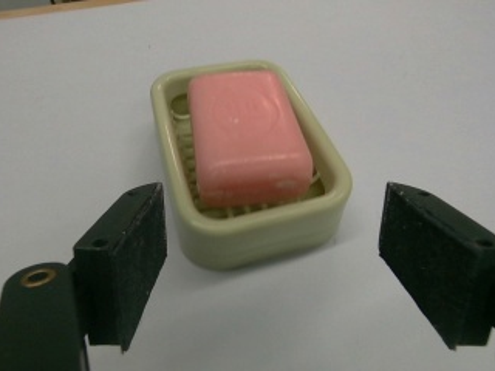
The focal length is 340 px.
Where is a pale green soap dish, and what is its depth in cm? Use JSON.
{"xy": [229, 235], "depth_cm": 14.5}
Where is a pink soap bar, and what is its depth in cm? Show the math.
Pixel: (252, 156)
Edge pixels: (194, 143), (300, 132)
Apparent size = sqrt((300 - 194)^2 + (143 - 132)^2) = 107 px
Real size ≈ 5.1 cm
Depth = focal length * real size / apparent size = 340 * 5.1 / 107 = 16.2 cm
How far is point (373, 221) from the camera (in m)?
0.18
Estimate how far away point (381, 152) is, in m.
0.22
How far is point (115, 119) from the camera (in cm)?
22.9
